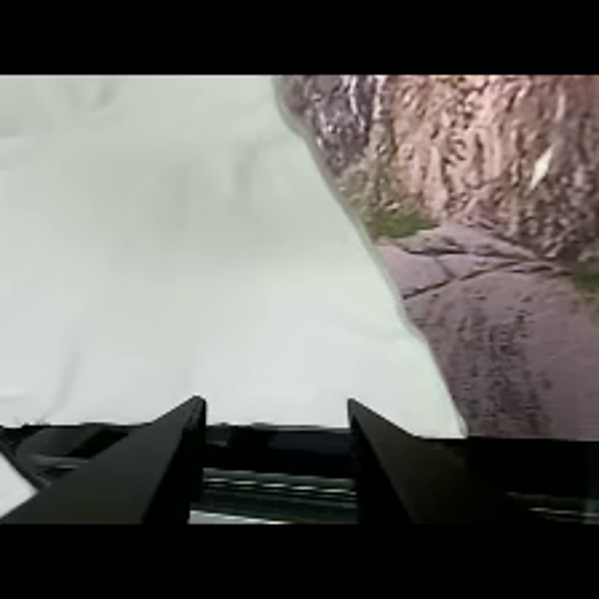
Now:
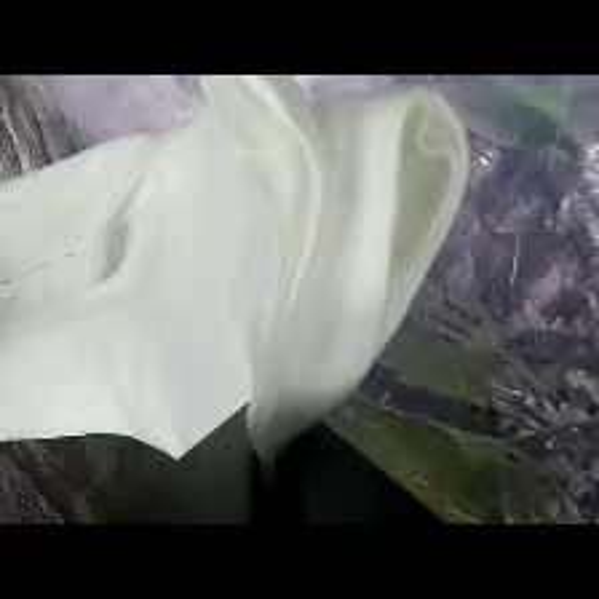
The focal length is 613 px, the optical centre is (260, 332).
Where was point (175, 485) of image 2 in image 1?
on the gripper
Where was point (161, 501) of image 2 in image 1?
on the gripper
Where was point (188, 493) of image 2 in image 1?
on the gripper
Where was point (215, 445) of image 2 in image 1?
on the gripper
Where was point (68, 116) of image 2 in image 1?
out of view
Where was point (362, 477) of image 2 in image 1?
on the gripper
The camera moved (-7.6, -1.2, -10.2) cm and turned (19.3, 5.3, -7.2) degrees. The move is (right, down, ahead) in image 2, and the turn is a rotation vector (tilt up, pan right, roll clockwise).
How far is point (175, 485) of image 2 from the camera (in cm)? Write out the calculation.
Same point in image 1: it moves with the camera, so can't triangulate
Depth ≈ 11.4 cm
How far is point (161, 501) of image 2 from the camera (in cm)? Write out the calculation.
Same point in image 1: it moves with the camera, so can't triangulate
Depth ≈ 10.9 cm
